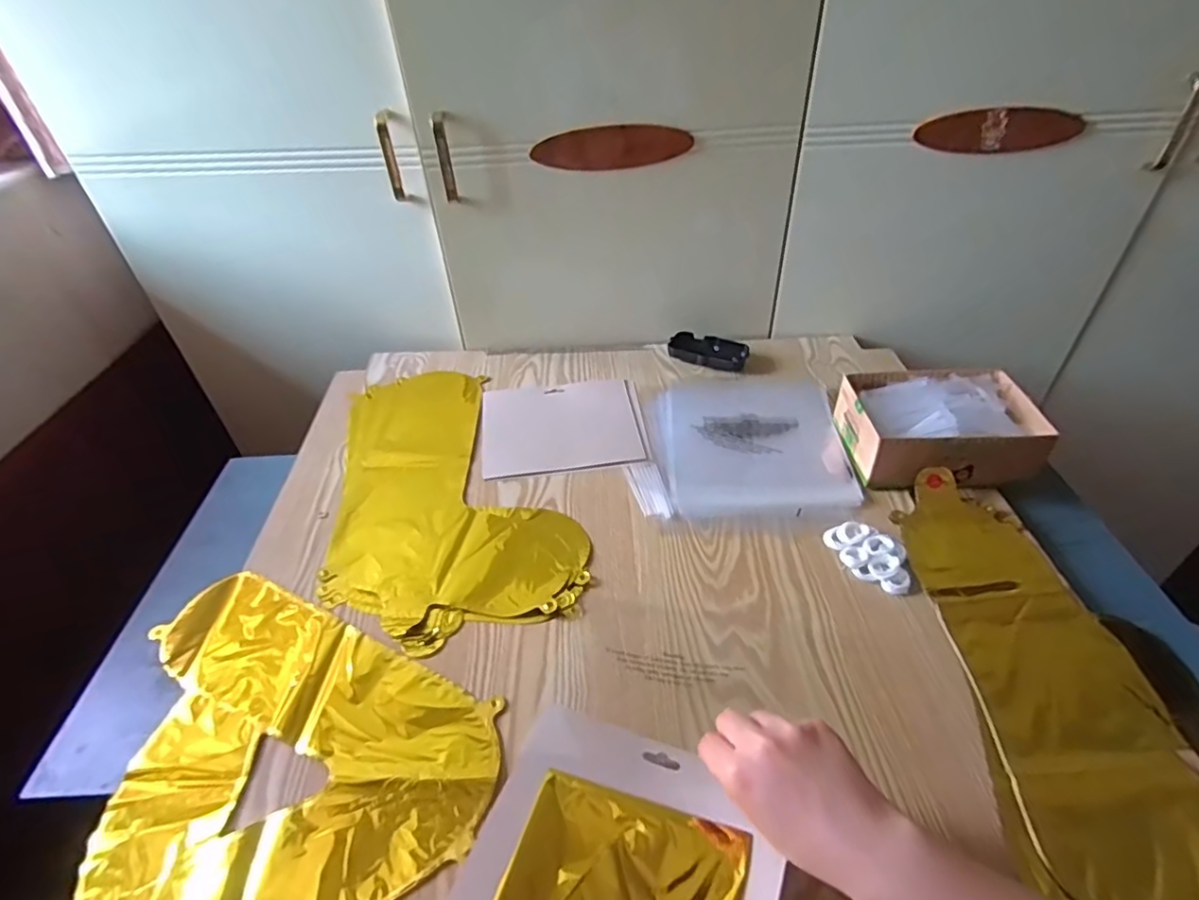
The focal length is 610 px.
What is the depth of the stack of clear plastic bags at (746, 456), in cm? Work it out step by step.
Edges: (629, 482), (852, 471)
Actual size ~ 26.7 cm
Size in pixels = sqrt((852 - 629)**2 + (482 - 471)**2) = 223 px
Depth = focal length * actual size / size in pixels = 610 * 26.7 / 223 = 73.0 cm
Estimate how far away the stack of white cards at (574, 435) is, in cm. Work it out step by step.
Edges: (479, 436), (642, 420)
Actual size ~ 20.3 cm
Size in pixels = sqrt((642 - 479)**2 + (436 - 420)**2) = 164 px
Depth = focal length * actual size / size in pixels = 610 * 20.3 / 164 = 75.5 cm
